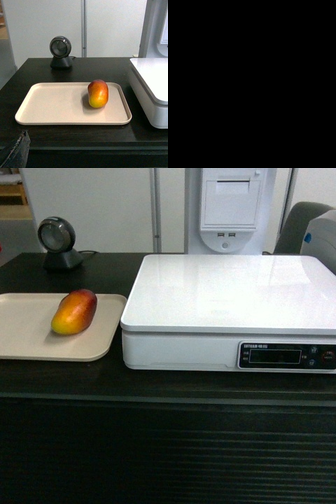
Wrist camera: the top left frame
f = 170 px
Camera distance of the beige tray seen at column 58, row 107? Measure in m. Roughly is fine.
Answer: 0.50
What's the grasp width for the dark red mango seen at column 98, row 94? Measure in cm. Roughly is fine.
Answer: 6
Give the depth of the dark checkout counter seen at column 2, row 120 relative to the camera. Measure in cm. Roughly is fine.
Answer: 45
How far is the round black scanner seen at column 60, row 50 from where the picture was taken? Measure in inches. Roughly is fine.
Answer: 29
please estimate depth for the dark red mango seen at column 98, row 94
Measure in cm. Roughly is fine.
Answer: 47
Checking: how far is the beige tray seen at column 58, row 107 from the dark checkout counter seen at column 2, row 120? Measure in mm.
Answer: 152
